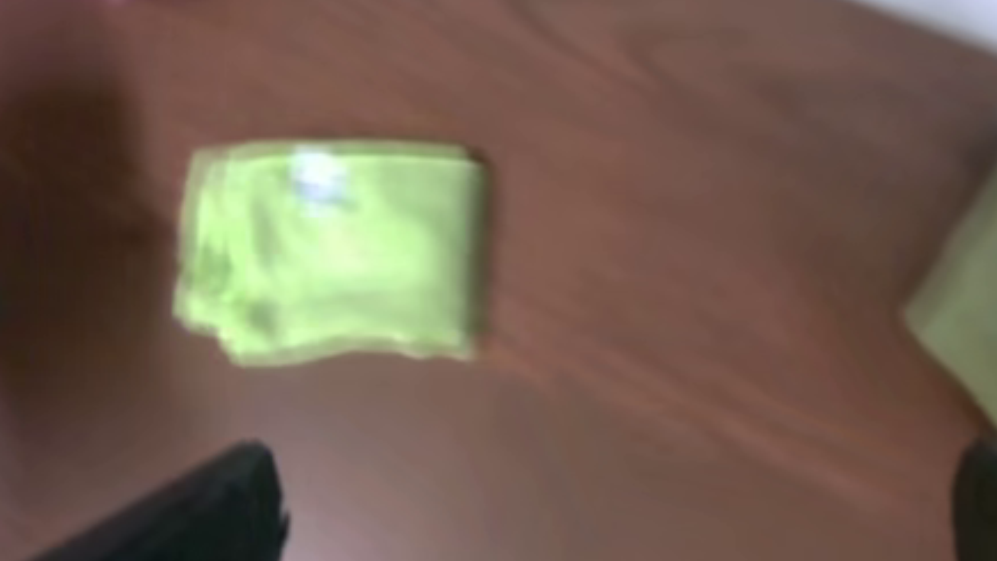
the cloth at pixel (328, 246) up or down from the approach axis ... down
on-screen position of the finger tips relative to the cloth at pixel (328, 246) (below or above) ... below
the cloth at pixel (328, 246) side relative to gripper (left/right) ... left
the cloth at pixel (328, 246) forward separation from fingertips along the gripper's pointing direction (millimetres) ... 309
